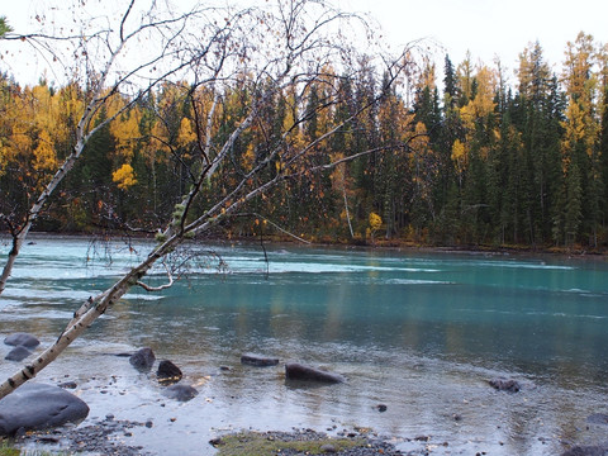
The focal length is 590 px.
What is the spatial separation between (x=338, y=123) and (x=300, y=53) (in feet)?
2.94

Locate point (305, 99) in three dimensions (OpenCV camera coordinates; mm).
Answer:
(20, -1183, 5443)

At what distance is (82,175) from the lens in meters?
81.9

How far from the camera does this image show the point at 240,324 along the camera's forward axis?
2055cm

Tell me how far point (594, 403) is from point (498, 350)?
5.25m

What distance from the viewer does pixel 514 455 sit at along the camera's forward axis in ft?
30.1

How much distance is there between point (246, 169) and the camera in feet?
19.5

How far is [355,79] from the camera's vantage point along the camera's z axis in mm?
5232

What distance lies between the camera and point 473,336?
769 inches

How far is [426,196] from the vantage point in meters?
5.14

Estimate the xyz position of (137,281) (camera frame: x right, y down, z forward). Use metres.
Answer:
(-1.47, 0.48, 5.32)

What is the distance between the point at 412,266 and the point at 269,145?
4634 centimetres

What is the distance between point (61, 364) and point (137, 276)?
10471 millimetres

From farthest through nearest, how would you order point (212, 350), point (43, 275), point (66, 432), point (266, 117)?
1. point (43, 275)
2. point (212, 350)
3. point (66, 432)
4. point (266, 117)

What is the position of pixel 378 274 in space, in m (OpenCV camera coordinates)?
(5.24, 3.26, 41.50)

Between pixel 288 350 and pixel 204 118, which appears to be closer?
pixel 204 118

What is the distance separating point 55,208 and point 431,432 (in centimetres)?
728

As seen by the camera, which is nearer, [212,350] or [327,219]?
[327,219]

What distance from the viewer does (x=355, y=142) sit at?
5909 millimetres

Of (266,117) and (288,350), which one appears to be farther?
(288,350)

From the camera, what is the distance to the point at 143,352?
14.6 meters

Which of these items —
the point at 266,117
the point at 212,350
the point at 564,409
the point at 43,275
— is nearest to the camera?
the point at 266,117

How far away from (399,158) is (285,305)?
65.5 feet
